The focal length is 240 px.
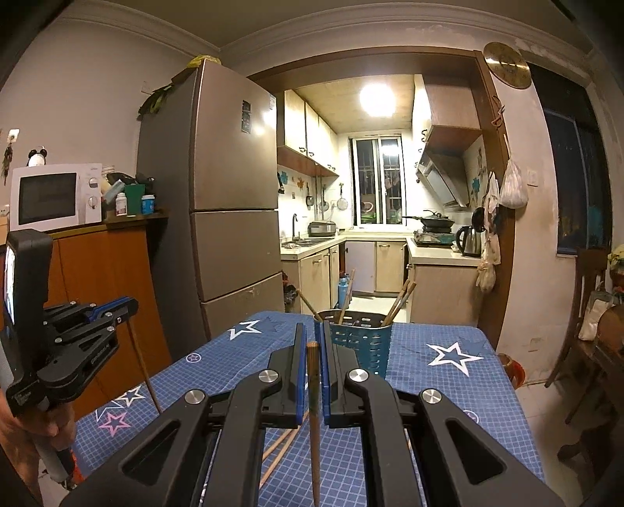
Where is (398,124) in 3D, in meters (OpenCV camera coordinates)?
(1.201, -1.936, 2.744)

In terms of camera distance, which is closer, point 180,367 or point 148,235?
point 180,367

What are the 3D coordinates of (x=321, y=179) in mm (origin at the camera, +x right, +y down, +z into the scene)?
(161, -1280, 3420)

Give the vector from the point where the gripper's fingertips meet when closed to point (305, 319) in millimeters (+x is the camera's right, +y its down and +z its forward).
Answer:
(-18, 143, 664)

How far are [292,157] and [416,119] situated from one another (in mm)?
1385

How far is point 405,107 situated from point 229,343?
2.864 metres

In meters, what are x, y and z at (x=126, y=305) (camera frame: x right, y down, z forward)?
(-0.185, 0.040, 0.186)

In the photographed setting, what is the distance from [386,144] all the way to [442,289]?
2616mm

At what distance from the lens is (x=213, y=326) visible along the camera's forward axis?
0.904 metres

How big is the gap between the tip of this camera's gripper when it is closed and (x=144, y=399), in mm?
482

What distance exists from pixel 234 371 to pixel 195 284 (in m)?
0.492

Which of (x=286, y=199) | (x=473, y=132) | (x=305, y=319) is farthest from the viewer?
(x=286, y=199)

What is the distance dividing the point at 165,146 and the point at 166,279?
62.4cm

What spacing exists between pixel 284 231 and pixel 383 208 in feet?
5.317

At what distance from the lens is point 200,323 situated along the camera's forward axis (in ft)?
2.980

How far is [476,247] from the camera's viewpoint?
1.370m

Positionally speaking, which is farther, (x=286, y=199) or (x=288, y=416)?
(x=286, y=199)

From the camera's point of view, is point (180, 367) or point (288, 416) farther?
point (180, 367)

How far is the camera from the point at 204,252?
0.856m

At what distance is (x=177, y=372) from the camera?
0.472 meters

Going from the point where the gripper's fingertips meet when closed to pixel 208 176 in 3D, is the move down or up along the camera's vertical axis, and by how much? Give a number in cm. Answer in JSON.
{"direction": "up", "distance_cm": 38.4}

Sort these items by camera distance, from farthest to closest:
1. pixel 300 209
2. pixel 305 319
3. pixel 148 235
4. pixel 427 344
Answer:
pixel 300 209, pixel 148 235, pixel 305 319, pixel 427 344

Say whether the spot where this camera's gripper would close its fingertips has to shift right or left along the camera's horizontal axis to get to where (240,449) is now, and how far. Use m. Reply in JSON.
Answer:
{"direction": "left", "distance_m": 0.017}

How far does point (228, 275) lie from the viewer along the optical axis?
97.3cm

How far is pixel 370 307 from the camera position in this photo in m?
2.754

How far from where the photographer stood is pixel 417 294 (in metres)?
1.480

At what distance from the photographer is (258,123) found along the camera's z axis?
3.467ft
